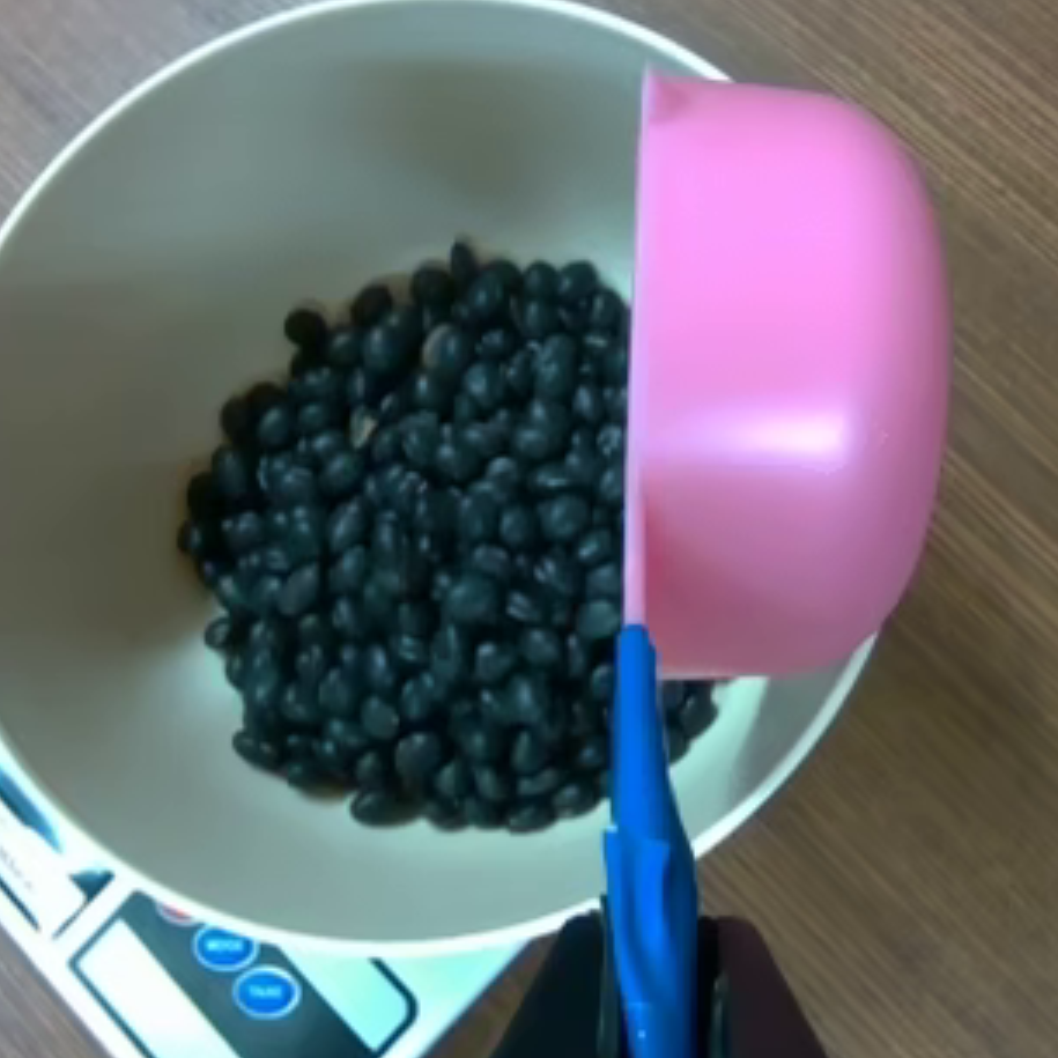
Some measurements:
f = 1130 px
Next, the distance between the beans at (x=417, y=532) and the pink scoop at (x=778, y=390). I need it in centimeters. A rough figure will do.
12 centimeters
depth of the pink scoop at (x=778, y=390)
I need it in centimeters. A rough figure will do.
12 centimeters
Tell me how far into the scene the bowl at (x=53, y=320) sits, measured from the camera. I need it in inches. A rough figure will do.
8 inches
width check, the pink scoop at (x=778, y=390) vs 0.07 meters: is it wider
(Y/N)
N
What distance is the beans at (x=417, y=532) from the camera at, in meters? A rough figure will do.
0.22 meters
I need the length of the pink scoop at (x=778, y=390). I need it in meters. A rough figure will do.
0.07 meters
